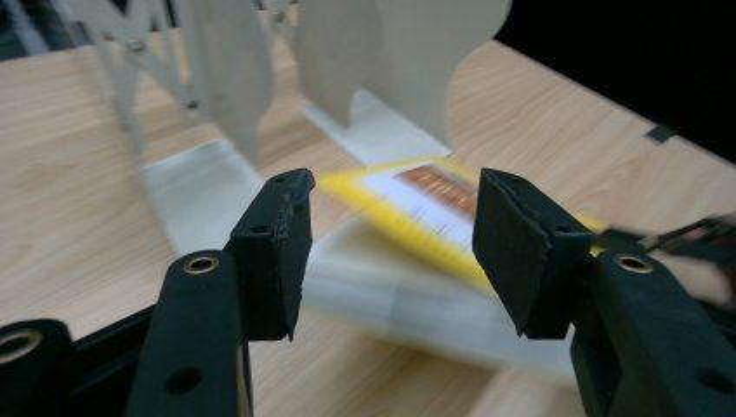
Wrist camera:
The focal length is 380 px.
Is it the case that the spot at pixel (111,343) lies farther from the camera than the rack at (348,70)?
no
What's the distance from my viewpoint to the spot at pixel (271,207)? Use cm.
8.6 centimeters from the camera.
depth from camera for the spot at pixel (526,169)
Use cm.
38.1 centimeters, roughly.
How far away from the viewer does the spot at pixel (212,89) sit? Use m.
It's roughly 0.299 meters from the lens.
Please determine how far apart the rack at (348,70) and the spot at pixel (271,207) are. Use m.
Straight line: 0.264 meters.
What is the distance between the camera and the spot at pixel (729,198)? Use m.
I'd estimate 0.402 meters.
